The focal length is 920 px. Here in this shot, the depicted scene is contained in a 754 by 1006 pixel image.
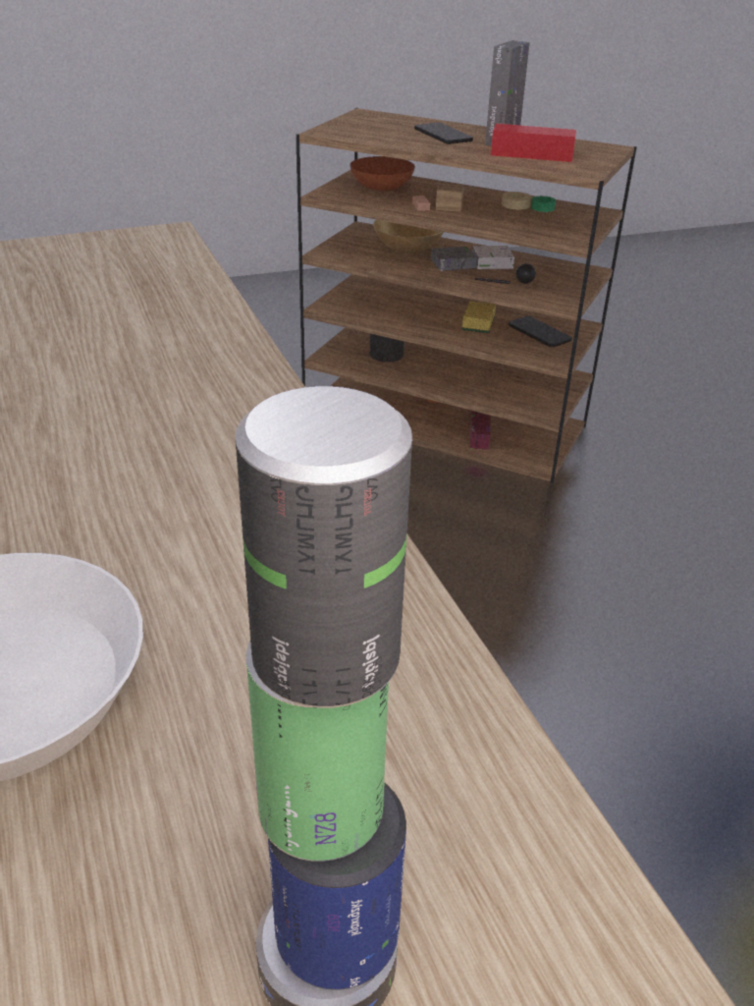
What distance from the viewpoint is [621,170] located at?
332.4cm

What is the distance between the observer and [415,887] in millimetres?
613

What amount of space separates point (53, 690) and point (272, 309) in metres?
2.237

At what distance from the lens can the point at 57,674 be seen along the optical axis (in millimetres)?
755

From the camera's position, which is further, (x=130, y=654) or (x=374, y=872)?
(x=130, y=654)

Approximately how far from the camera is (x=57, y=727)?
710 mm

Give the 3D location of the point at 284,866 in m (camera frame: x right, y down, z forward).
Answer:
(-0.047, 0.185, 0.467)

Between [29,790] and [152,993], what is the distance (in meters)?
0.186

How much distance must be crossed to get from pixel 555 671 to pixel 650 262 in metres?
2.102

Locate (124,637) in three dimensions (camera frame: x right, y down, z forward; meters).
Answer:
(-0.211, 0.112, 0.765)

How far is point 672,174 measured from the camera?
3404 millimetres

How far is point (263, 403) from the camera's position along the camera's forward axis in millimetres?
353

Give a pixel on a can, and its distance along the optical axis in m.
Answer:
[324, 541], 0.332 m

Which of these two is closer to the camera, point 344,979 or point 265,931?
point 344,979

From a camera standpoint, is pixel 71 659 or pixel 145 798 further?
pixel 71 659

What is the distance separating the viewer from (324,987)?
1.698 feet

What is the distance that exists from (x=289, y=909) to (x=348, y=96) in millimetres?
2792

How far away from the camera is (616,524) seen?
6.513ft
